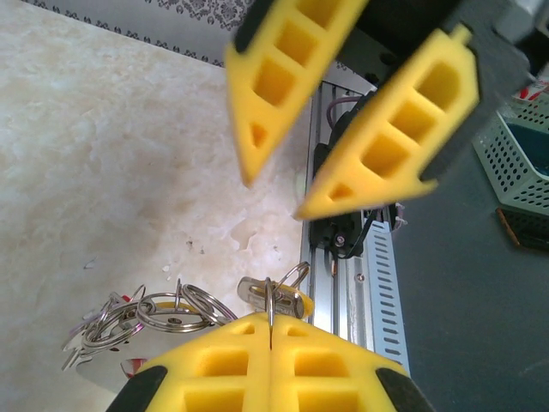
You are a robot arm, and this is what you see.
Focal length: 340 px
est. distance the spot at column 135, row 261 to the spot at column 103, row 131 (centimeters) = 20.1
the spot at column 535, row 45 range from camera (centimeters) = 10.3
depth reading for the spot at column 481, row 116 (centimeters) = 8.9
direct distance the spot at column 481, row 116–the spot at column 162, row 202 (centimeters) = 36.1
the spot at column 193, row 154 ↔ the spot at column 515, row 154 distance (centimeters) = 53.6
